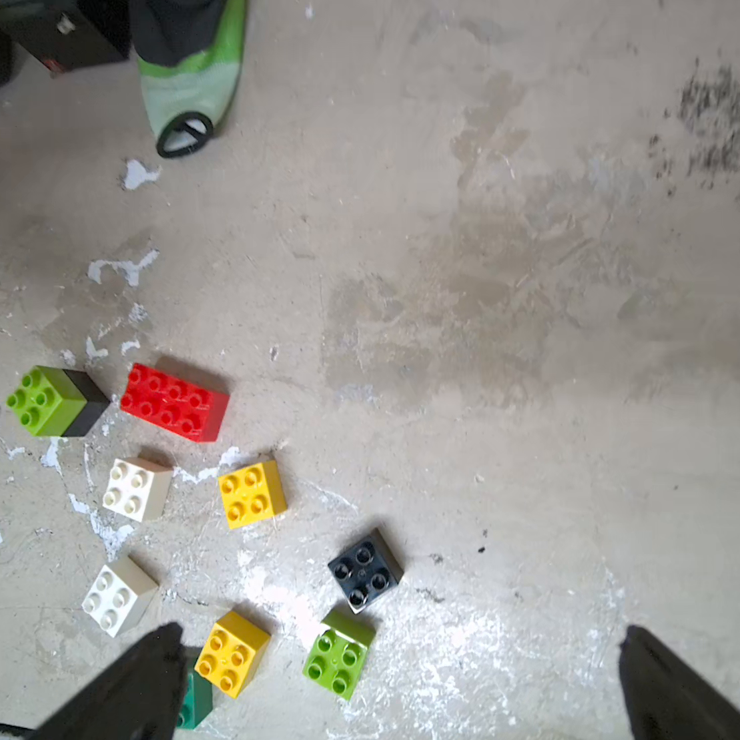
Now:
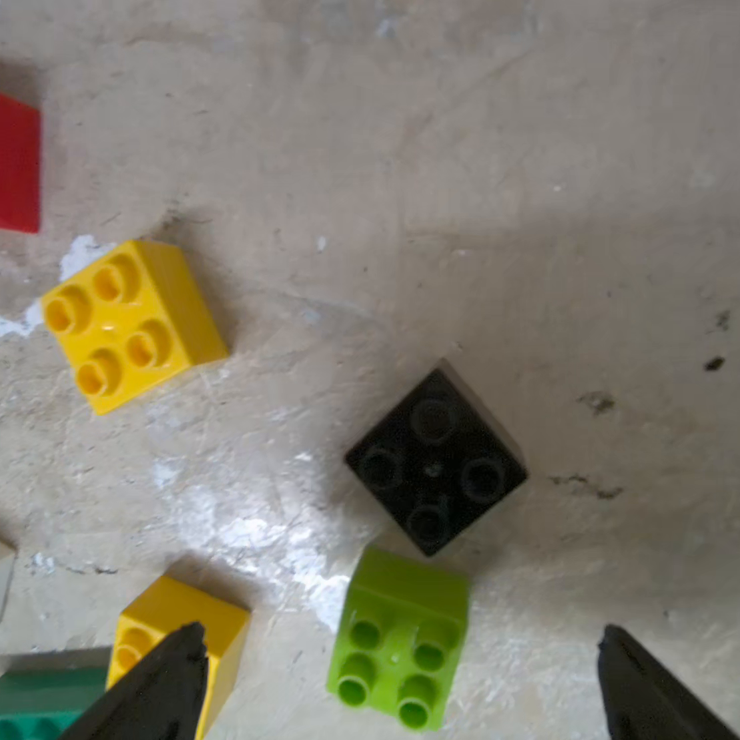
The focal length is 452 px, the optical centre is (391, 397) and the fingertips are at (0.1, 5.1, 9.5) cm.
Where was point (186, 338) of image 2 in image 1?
[274, 504]
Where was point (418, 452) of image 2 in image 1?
[357, 566]
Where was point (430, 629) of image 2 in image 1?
[352, 647]
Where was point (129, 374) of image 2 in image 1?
[247, 514]
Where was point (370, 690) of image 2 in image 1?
[321, 673]
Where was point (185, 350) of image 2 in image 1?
[272, 509]
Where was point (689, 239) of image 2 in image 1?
[473, 498]
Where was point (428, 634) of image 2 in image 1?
[350, 649]
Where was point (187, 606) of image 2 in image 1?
[242, 626]
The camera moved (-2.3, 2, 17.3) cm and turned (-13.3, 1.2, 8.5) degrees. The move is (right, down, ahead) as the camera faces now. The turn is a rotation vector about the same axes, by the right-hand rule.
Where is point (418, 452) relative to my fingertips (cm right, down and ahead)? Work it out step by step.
Same point in image 1: (357, 566)
Lens distortion: small, but non-square pixels can throw off triangulation
Estimated depth ≈ 10.7 cm
Right of the camera = (x - centre x) * depth / focal length = (418 - 391) * 10.7 / 452 = 0.6 cm
Down from the camera = (y - centre y) * depth / focal length = (452 - 397) * 10.7 / 452 = 1.3 cm
Offset = (right, down, depth) - fingertips = (0.6, 1.3, 10.7) - (0.1, 5.1, 9.5) = (0.5, -3.8, 1.2) cm
Would closing now pinch that exact spot? no
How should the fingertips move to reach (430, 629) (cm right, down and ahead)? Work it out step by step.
Same point in image 1: (352, 647)
Lens distortion: small, but non-square pixels can throw off triangulation
Estimated depth ≈ 11.2 cm
Right of the camera ≈ 1.0 cm
Down from the camera ≈ 5.4 cm
Offset = (right, down, depth) - fingertips = (1.0, 5.4, 11.2) - (0.1, 5.1, 9.5) = (0.9, 0.3, 1.7) cm
Would closing now pinch that exact spot? maybe
